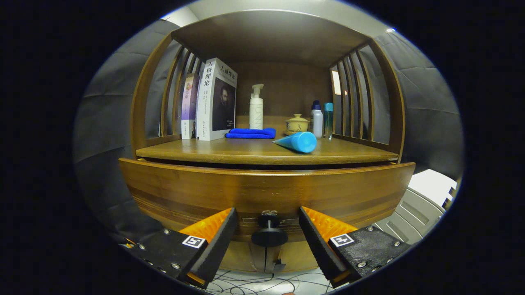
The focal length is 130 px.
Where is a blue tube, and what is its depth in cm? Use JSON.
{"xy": [300, 141], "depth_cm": 18.6}
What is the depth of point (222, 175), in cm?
13.4
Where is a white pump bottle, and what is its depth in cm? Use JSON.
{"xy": [256, 101], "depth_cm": 39.8}
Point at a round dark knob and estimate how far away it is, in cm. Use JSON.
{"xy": [270, 237], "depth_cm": 10.6}
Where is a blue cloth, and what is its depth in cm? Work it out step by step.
Position in the image: (238, 132)
Edge pixels: (227, 133), (275, 133)
Size in the image = 275 - 227 = 48 px
True size ~ 14.0 cm
Depth = focal length * true size / size in the image = 130 * 14.0 / 48 = 37.9 cm
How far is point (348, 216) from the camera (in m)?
0.149
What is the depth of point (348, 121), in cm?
39.2
